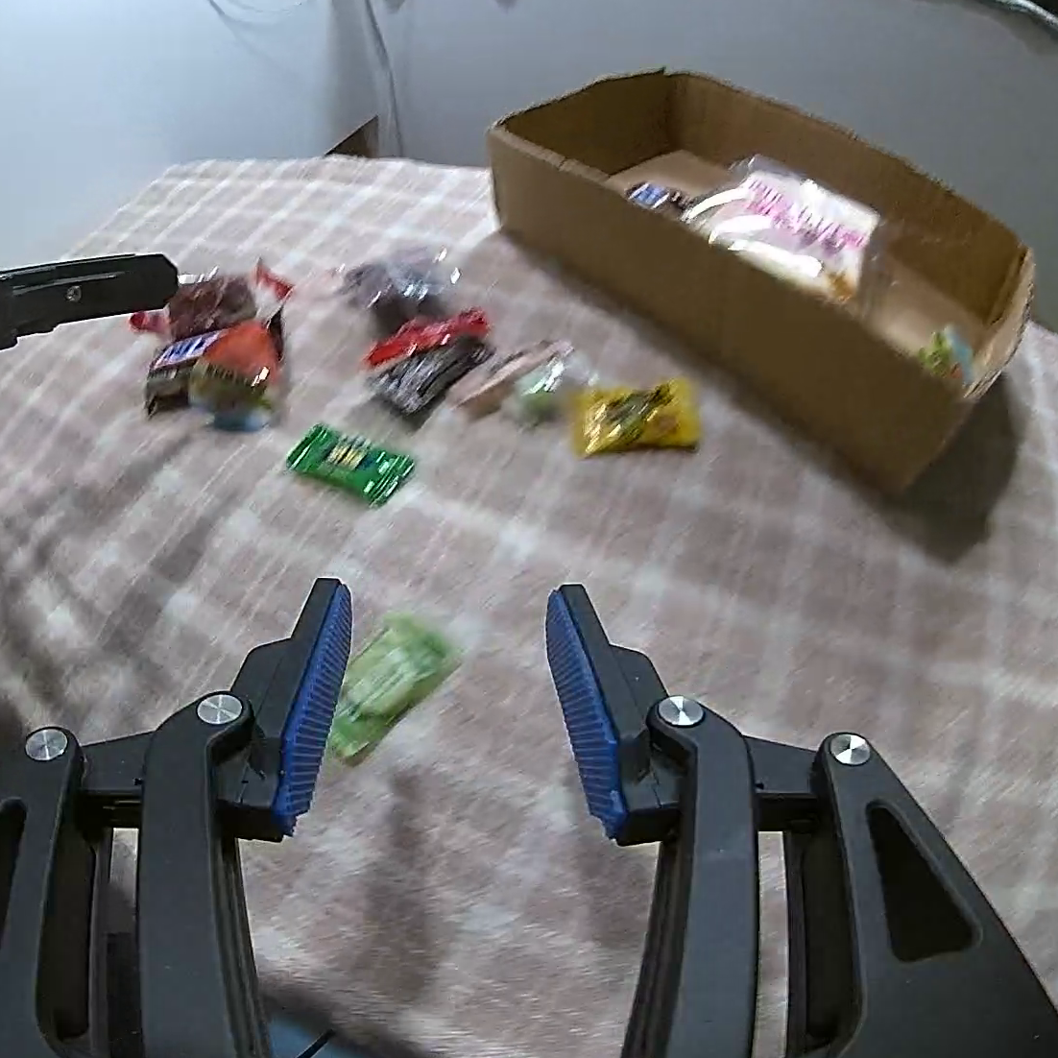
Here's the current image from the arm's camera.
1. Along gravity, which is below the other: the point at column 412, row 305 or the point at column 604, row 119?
The point at column 412, row 305
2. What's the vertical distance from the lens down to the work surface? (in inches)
6.9 inches
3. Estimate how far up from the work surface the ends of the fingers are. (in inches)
2.0 inches
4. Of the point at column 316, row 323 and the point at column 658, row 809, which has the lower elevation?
The point at column 316, row 323
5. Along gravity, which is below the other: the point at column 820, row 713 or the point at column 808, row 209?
The point at column 820, row 713
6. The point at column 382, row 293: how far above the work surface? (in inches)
0.9 inches
